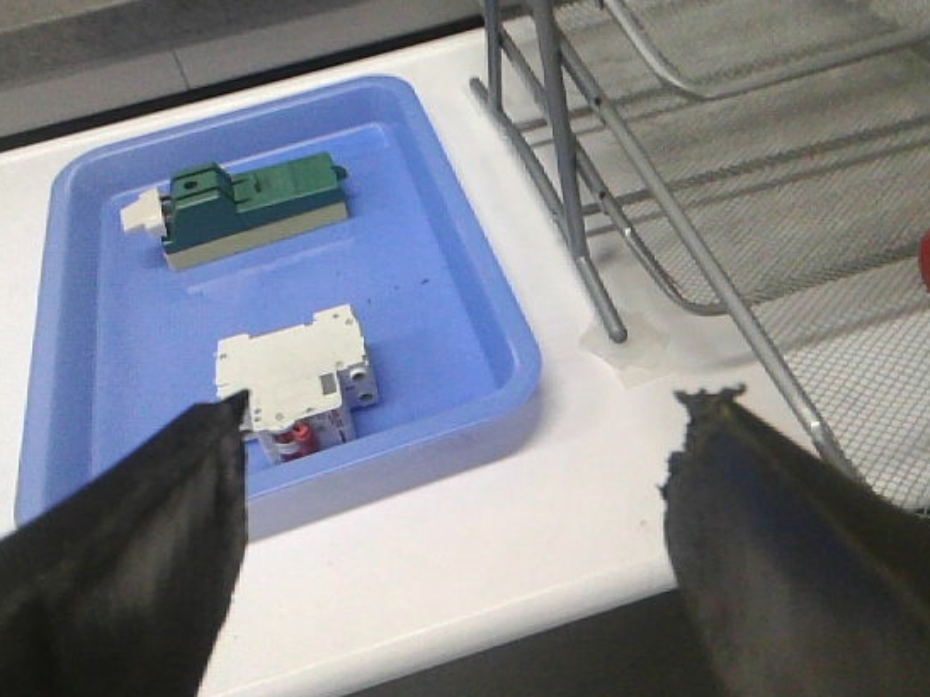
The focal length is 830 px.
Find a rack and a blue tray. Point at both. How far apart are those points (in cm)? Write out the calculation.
Rack: pixel (794, 99), depth ≈ 56.4 cm
Blue tray: pixel (130, 328), depth ≈ 51.1 cm
Gap in the image plane ≈ 45.3 cm
Depth gap = 56.4 - 51.1 = 5.3 cm
Distance = √(gap in the image plane² + depth gap²) = √(45.3² + 5.3²) = 45.6 cm
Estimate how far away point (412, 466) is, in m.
0.406
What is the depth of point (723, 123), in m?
0.560
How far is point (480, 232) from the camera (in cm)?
49.0
